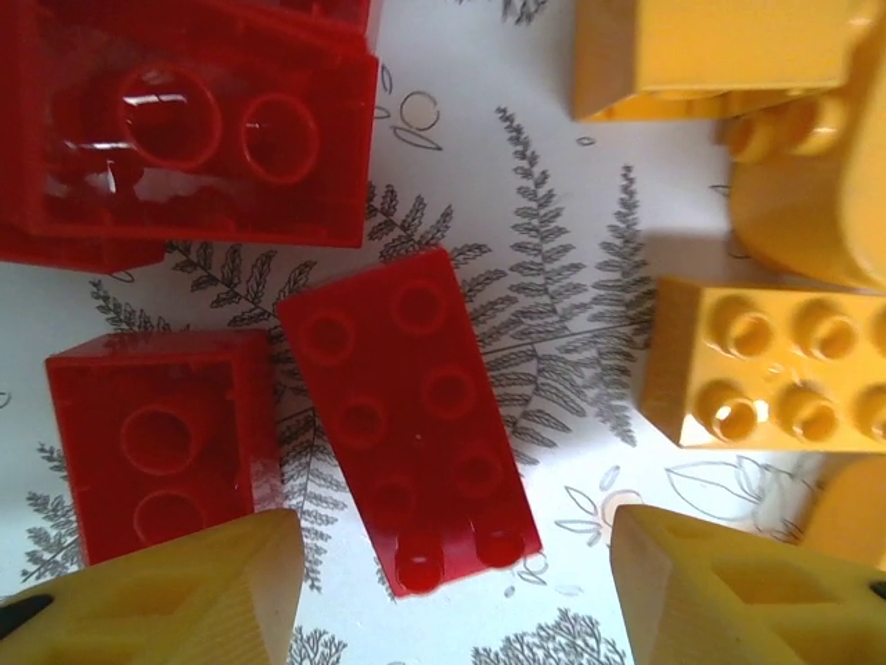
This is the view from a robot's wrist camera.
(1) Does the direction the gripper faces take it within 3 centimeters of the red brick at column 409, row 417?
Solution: yes
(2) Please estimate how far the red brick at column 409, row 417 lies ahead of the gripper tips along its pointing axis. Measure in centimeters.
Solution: around 1.2 centimeters
